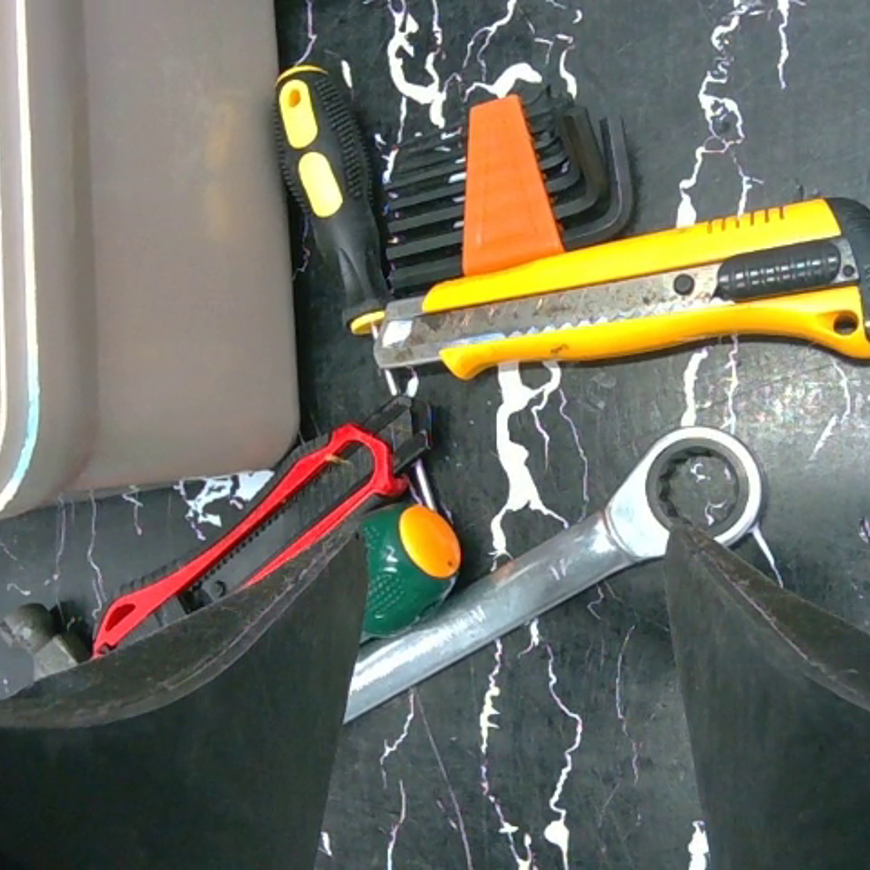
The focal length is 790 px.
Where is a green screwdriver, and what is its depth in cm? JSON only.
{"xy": [406, 562], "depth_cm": 20.8}
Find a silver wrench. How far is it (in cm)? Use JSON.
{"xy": [570, 562], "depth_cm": 21.5}
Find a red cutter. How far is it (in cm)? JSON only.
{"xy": [261, 526], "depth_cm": 24.7}
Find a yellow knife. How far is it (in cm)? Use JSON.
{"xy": [660, 290], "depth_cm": 20.2}
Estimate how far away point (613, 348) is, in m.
0.210
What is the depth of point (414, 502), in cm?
22.2
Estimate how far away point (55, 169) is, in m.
0.163
